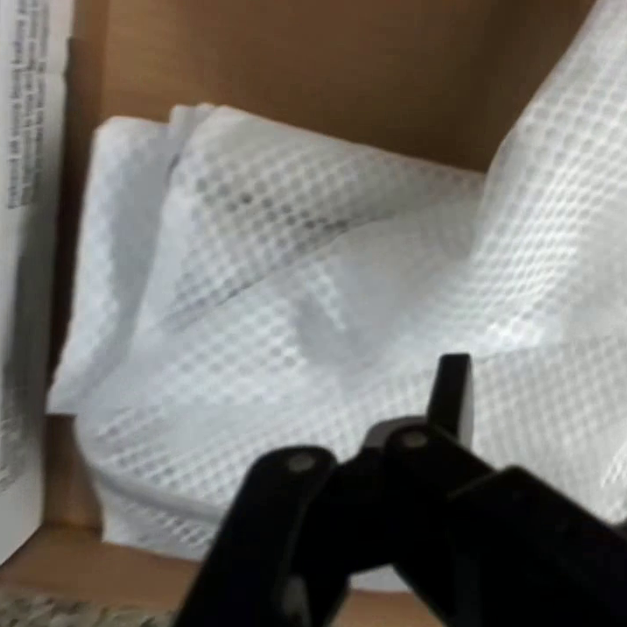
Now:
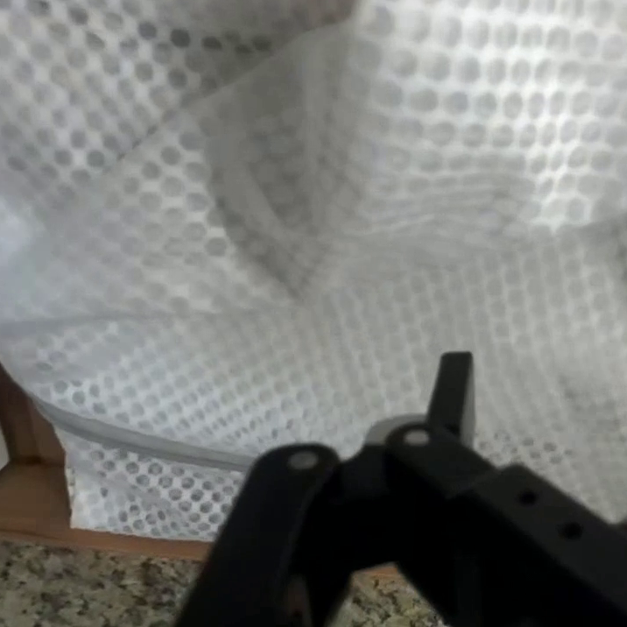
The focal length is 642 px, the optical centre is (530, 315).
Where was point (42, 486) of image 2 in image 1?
[81, 544]
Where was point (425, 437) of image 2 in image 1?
on the gripper
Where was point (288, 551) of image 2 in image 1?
on the gripper
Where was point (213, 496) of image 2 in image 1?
hidden
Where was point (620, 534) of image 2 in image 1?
on the gripper
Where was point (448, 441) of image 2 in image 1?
on the gripper
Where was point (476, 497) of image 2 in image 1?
on the gripper
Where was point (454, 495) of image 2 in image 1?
on the gripper
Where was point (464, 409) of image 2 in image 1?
on the gripper
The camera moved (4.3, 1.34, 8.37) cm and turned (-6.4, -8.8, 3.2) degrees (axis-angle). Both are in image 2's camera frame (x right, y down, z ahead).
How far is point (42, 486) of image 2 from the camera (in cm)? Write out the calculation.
Same point in image 1: (81, 544)
Lens distortion: small
Corrected for the turn = (81, 544) rotated by (6.4, 8.8, -3.2) degrees = (236, 469)
Disparity in x = 236 - 42 = 194 px
Pixels from centre = 236 - 530 = -294 px
Depth = (focal length · move right - pixels from centre · move ahead) / disparity = (642 · 4.3 - (-294) · 8.37) / 194 = (2760.6 - (-2460.78)) / 194 = 5221.38 / 194 = 26.9 cm
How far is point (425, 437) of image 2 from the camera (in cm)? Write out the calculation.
Same point in image 1: it moves with the camera, so can't triangulate
Depth ≈ 11.7 cm
